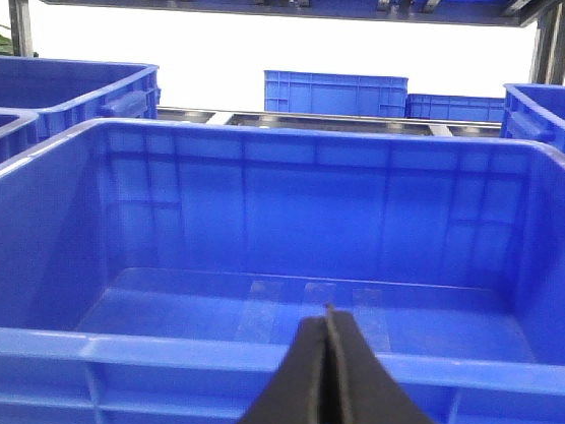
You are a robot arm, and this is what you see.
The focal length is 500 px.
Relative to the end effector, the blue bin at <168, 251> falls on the left.
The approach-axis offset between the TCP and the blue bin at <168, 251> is thirty-eight centimetres.
